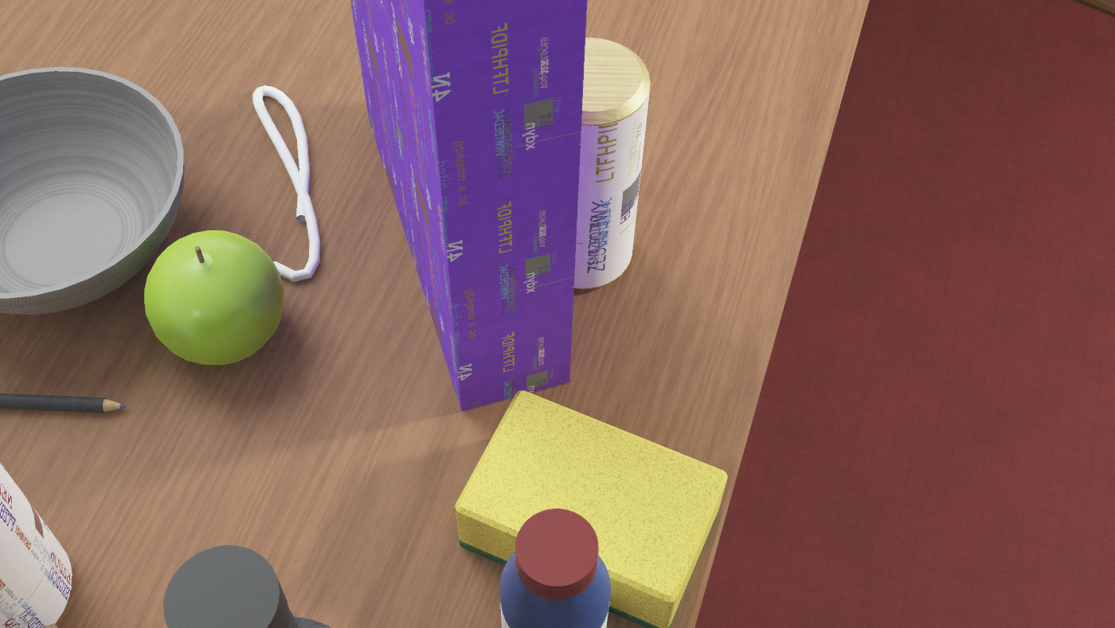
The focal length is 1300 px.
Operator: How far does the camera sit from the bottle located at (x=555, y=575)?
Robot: ~46.1 cm
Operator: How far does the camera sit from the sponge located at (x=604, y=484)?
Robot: ~57.1 cm
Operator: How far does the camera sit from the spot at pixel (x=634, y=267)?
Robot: ~68.6 cm
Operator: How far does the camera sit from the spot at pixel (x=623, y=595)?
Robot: ~55.9 cm
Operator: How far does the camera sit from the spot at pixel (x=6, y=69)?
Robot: ~75.8 cm
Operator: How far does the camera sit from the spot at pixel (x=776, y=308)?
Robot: ~67.3 cm
